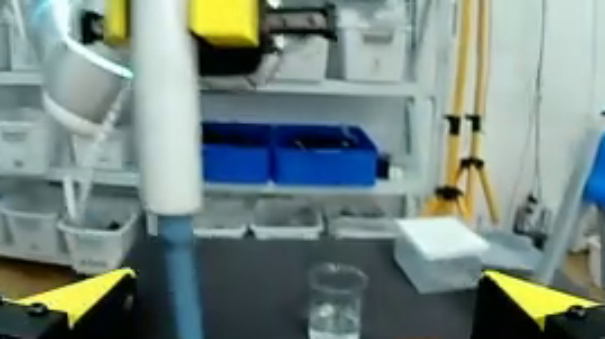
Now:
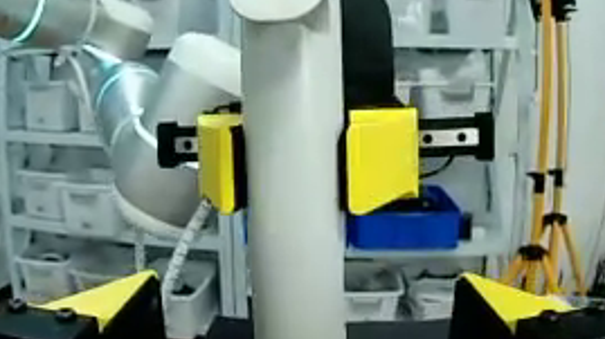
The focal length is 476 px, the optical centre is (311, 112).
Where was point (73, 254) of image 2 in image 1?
[5, 195]
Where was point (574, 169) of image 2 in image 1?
[493, 116]
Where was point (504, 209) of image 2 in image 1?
[422, 151]
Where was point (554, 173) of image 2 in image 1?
[471, 119]
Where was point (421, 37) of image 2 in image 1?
out of view
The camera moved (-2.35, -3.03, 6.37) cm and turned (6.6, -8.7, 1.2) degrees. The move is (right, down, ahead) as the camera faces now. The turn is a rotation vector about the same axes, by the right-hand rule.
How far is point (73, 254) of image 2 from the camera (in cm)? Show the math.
In image 1: (5, 195)
Lens distortion: too large to triangulate
Estimated depth ≈ 205.3 cm
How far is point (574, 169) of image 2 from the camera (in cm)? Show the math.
In image 1: (493, 116)
Lens distortion: too large to triangulate
Estimated depth ≈ 227.1 cm
